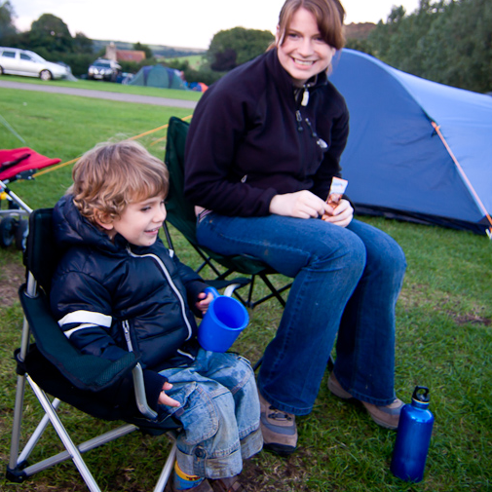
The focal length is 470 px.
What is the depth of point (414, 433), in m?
1.579
